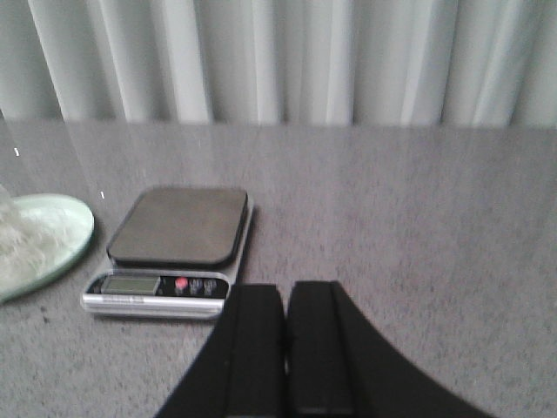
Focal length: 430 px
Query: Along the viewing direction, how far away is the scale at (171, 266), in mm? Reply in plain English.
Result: Looks like 445mm.
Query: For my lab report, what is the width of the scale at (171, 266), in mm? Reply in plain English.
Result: 143mm wide.
